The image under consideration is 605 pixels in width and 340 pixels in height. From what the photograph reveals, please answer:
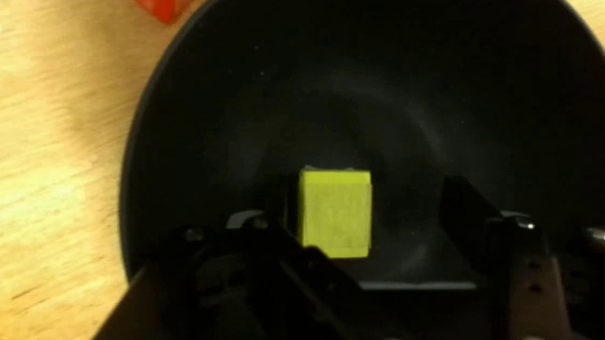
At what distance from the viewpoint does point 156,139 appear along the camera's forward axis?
0.12 meters

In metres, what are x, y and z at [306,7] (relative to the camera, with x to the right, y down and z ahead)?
(0.001, -0.059, 0.142)

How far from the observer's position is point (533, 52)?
147 millimetres

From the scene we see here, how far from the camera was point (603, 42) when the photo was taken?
0.685 ft

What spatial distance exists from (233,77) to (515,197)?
12.9 cm

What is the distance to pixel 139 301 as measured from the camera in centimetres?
8.8

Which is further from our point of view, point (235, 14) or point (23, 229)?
point (23, 229)

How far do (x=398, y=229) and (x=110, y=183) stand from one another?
13.1 cm

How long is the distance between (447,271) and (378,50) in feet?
0.35

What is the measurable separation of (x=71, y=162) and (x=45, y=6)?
0.213ft

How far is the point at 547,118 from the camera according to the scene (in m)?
0.16

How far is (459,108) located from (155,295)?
149mm

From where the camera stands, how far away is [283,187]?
175 mm

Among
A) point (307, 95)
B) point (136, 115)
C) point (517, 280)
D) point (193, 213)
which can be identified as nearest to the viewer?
point (517, 280)

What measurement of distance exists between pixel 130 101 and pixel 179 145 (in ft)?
0.15

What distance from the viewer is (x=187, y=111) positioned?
138mm

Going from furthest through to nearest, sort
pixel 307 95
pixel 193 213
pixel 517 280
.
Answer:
1. pixel 307 95
2. pixel 193 213
3. pixel 517 280

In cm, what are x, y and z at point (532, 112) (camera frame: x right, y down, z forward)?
(9.2, -2.3, 16.0)

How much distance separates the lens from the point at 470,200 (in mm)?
142

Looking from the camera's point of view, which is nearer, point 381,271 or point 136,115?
point 136,115

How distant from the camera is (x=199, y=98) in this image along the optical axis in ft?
0.46

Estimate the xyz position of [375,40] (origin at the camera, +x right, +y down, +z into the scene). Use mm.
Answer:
(31, -54, 166)

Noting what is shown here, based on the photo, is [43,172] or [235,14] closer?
[235,14]
